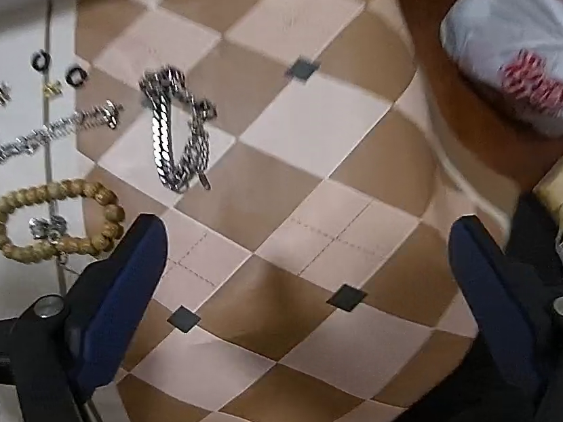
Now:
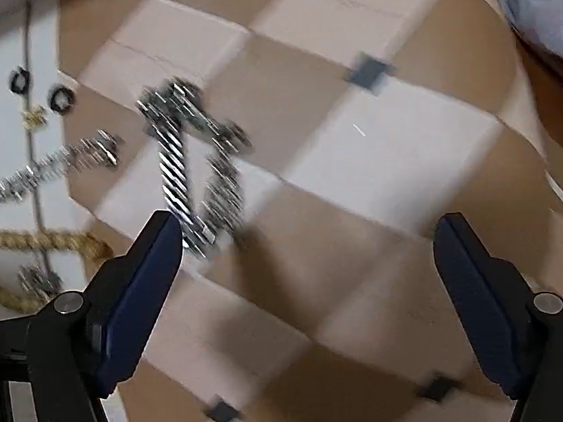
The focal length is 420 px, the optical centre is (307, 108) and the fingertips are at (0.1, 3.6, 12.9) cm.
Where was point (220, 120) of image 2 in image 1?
[198, 96]
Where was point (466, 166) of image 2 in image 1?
[368, 137]
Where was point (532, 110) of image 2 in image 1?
[424, 105]
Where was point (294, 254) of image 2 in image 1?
[244, 193]
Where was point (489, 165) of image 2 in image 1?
[386, 138]
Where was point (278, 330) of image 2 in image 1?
[231, 249]
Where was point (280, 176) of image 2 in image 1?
[238, 137]
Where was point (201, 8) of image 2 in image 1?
[189, 17]
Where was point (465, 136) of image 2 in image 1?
[369, 117]
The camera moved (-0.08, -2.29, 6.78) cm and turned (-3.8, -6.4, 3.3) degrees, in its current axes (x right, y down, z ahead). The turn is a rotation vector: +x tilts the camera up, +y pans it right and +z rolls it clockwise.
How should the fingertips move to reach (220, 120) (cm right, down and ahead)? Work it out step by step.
Same point in image 1: (198, 96)
Lens distortion: small
Corrected for the turn = (198, 96) rotated by (3.8, 6.4, -3.3) degrees = (245, 73)
Disparity in y = 73 - 120 = -47 px
Pixels from centre = 73 - 108 = -35 px
Depth = (focal length * move down - pixels from centre * move ahead) / disparity = (420 * (-2.29) - (-35) * 6.78) / (-47) = (-961.8 - (-237.3)) / (-47) = -724.5 / (-47) = 15.4 cm
Right of the camera = (x - centre x) * depth / focal length = (220 - 307) * 15.4 / 420 = -3.2 cm
Down from the camera = (y - centre y) * depth / focal length = (120 - 108) * 15.4 / 420 = 0.4 cm
From the fingertips = (right, down, depth) - fingertips = (-3.2, 0.4, 15.4) - (0.1, 3.6, 12.9) = (-3.3, -3.2, 2.5) cm
Is that point where the fingertips would close? no
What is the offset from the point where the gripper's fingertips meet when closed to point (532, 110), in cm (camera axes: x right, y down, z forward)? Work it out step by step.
Same point in image 1: (424, 105)
Lens distortion: too large to triangulate
Estimated depth ≈ 14.8 cm
Right of the camera ≈ 8.9 cm
Down from the camera ≈ 0.1 cm
From the fingertips = (right, down, depth) - fingertips = (8.9, 0.1, 14.8) - (0.1, 3.6, 12.9) = (8.8, -3.5, 1.9) cm
Is that point where the fingertips would close? no
